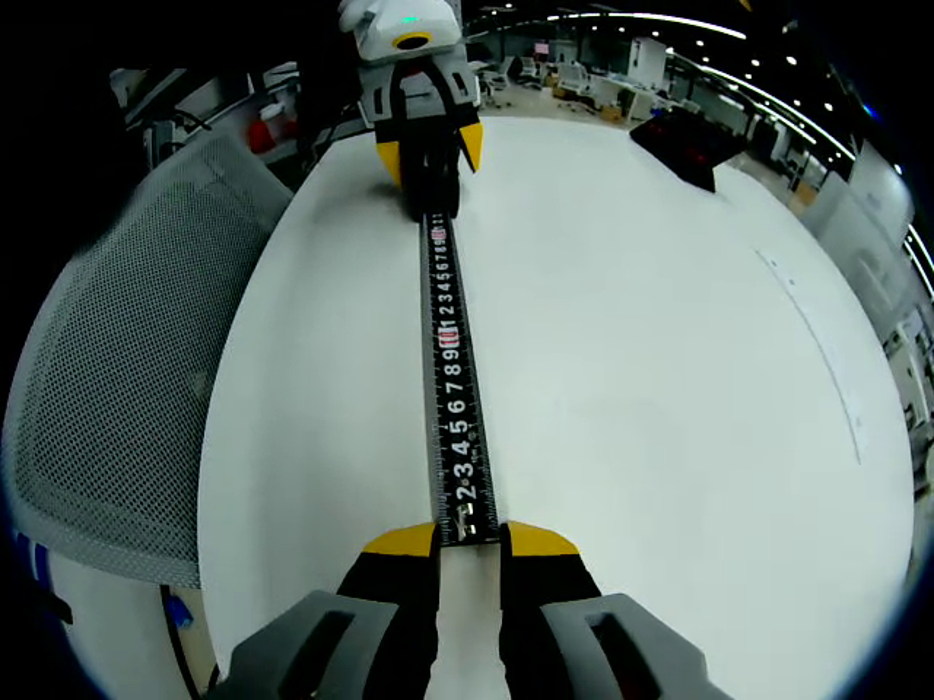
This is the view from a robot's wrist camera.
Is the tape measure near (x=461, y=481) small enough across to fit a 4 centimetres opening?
yep
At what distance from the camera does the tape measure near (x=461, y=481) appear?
13.0 centimetres
